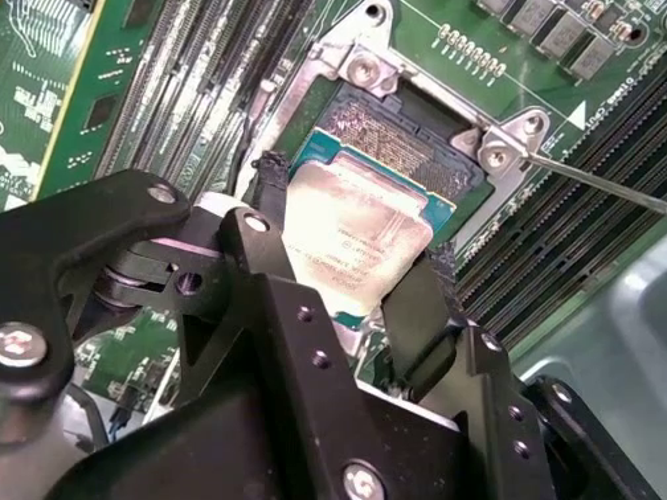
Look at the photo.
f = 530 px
Which is the far one, the spot at x=600, y=65 or the spot at x=645, y=251?

the spot at x=645, y=251

The spot at x=376, y=451 and the spot at x=248, y=117: which of them is farther from the lens?

the spot at x=248, y=117

what is distance between the spot at x=347, y=117 and the cpu at x=350, y=220

1.2 in

So how far away from us is the spot at x=524, y=37 in this picture?

5.7 in

Distance of the cpu at x=350, y=220 from the lens?

5.6 in

Depth reading at the spot at x=84, y=173?

6.0 in

From the camera, how far is the spot at x=347, y=117?

6.0 in

